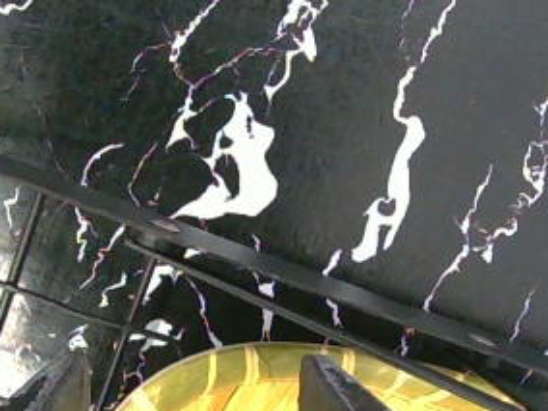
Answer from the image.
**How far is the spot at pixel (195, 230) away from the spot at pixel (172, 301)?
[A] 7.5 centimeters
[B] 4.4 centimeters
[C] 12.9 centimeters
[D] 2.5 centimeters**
[D] 2.5 centimeters

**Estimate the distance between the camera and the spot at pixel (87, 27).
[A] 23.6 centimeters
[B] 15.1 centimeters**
[A] 23.6 centimeters

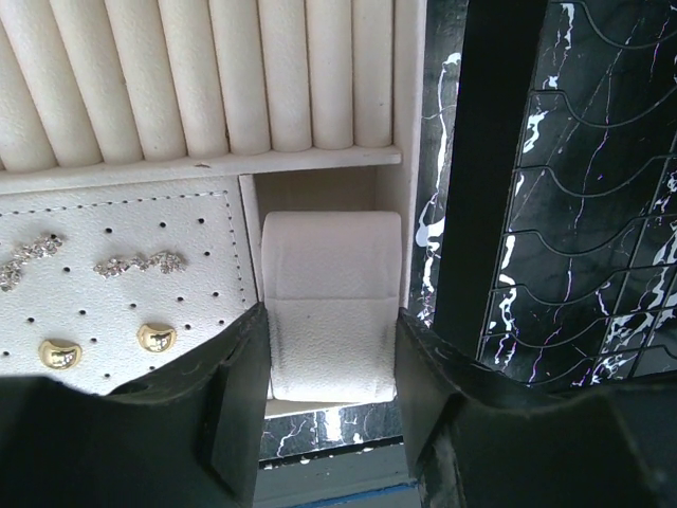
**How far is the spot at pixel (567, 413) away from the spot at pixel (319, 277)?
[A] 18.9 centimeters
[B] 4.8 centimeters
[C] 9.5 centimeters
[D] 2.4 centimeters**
[C] 9.5 centimeters

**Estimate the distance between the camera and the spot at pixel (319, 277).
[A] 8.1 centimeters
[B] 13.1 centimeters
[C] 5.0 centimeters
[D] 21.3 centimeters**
[B] 13.1 centimeters

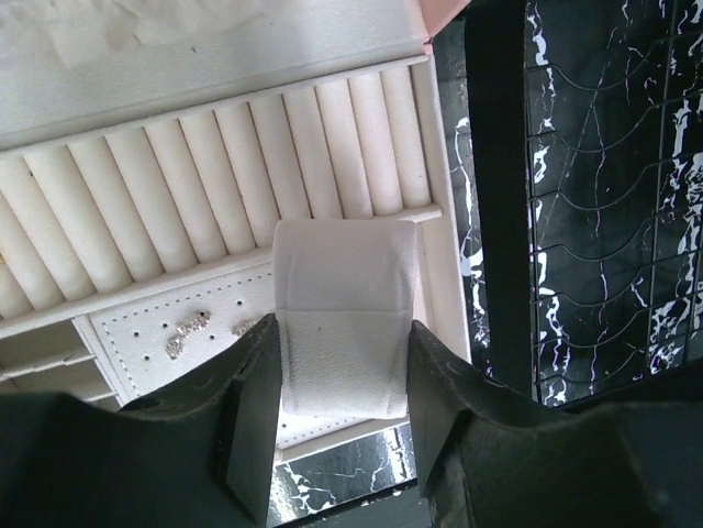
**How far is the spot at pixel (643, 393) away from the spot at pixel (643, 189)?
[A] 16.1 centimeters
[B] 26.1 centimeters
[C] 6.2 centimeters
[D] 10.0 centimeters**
[A] 16.1 centimeters

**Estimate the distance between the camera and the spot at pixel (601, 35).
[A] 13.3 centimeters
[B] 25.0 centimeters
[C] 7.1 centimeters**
[B] 25.0 centimeters

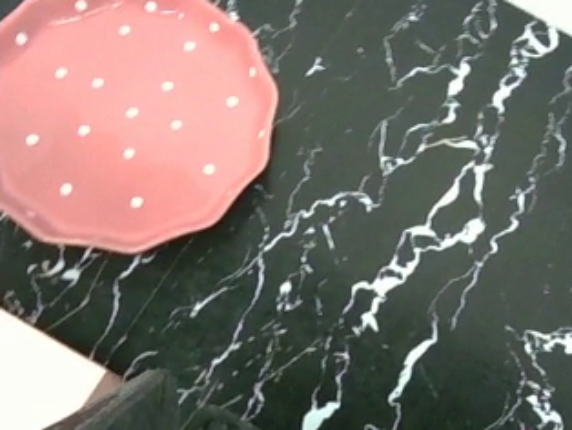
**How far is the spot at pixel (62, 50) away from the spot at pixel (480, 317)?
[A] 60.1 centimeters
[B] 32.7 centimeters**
[B] 32.7 centimeters

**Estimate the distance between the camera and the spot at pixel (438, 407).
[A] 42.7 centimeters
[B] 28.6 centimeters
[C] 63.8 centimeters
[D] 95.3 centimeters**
[A] 42.7 centimeters

